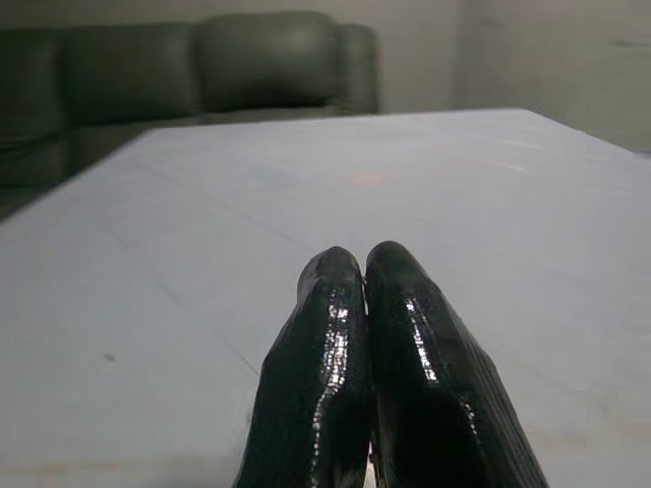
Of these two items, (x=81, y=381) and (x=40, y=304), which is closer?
(x=81, y=381)

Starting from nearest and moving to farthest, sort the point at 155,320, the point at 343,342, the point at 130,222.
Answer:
1. the point at 343,342
2. the point at 155,320
3. the point at 130,222

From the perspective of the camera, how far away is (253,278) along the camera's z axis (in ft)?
0.98

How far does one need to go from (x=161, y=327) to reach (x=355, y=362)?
8.55 inches

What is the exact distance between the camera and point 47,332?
251 millimetres

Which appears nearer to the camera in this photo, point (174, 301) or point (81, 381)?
point (81, 381)

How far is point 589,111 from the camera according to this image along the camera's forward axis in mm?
936

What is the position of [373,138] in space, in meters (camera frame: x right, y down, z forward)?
(0.098, -0.207, 0.842)

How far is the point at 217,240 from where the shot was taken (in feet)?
1.18

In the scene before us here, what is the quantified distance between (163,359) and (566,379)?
0.679 feet

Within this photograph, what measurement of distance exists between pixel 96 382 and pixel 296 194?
0.28 metres

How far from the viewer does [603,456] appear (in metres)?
0.16

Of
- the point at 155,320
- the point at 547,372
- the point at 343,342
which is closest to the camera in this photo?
the point at 343,342

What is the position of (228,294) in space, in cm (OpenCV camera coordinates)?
(-6.6, 3.7, 28.1)

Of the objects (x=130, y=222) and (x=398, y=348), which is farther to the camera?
(x=130, y=222)

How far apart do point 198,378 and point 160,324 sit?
5.9 centimetres

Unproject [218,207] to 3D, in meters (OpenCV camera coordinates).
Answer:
(-0.112, -0.034, 0.429)

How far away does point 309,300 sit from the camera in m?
0.07

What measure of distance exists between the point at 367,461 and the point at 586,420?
0.16 metres

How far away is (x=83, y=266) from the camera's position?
32.7cm

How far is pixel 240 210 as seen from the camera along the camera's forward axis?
418 mm

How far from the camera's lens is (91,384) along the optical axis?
0.21m

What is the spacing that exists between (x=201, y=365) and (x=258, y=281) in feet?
0.28
